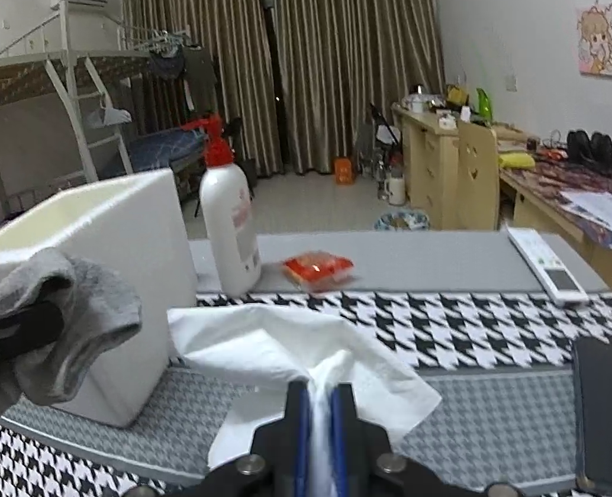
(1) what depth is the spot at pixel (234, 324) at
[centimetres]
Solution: 12.3 centimetres
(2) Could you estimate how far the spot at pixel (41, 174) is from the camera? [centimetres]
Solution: 240.3 centimetres
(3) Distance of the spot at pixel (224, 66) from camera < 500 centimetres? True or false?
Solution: true
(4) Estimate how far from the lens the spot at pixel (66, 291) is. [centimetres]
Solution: 13.3 centimetres
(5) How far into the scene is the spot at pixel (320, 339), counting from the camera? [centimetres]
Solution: 12.3 centimetres
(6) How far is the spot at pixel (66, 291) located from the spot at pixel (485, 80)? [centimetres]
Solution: 277.9 centimetres
